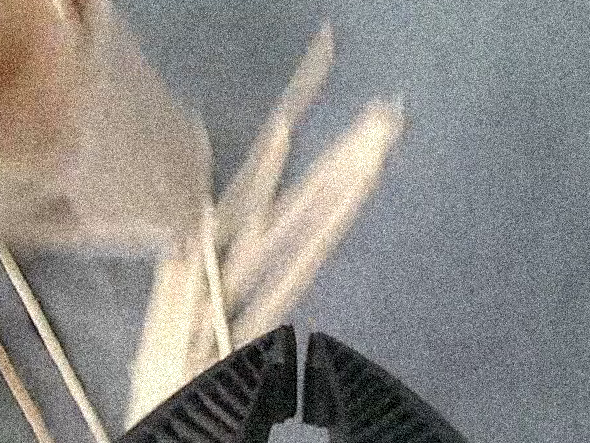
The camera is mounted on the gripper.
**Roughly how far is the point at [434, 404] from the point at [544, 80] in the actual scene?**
It's about 182 mm.

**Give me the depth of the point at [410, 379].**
That's 292 mm.

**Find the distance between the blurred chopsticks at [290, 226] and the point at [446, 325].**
Roughly 95 mm.

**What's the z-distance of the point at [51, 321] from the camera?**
Approximately 312 mm.

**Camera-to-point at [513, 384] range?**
It's about 287 mm away.

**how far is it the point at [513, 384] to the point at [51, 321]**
I get 237 mm.

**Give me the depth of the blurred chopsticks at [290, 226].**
About 310 mm.

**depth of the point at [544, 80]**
It's 316 mm away.

